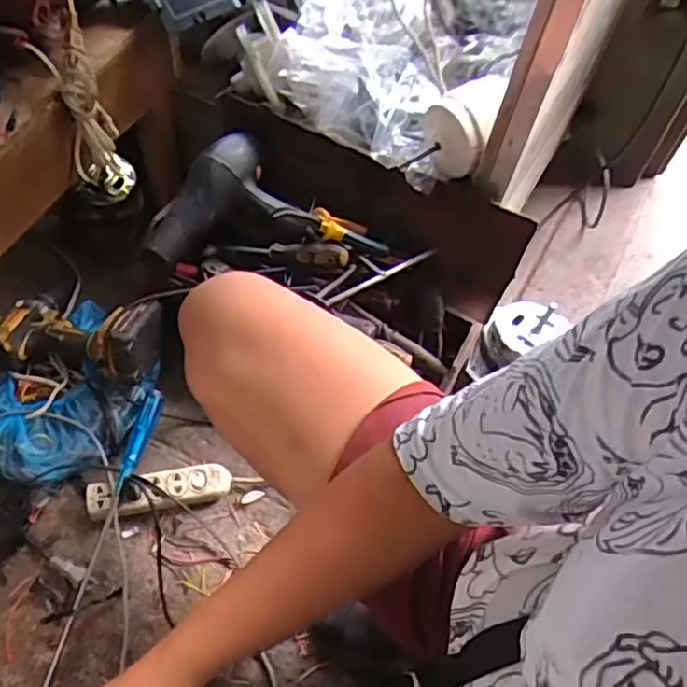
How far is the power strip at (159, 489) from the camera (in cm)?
83.1
